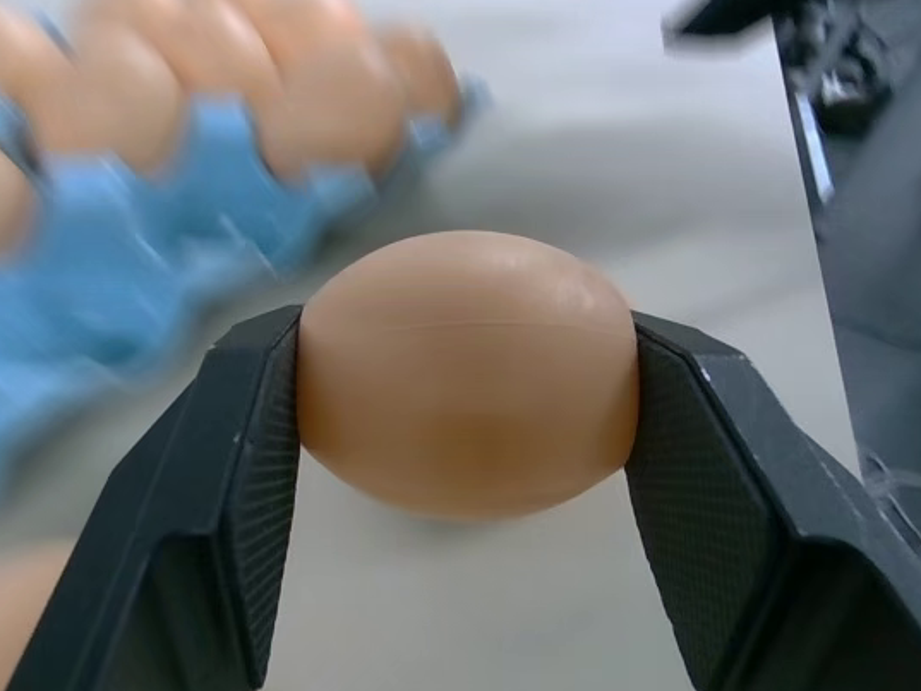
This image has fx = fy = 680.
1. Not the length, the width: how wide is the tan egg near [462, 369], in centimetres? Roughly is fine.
approx. 4 cm
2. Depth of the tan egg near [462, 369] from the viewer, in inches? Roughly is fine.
approx. 3 in
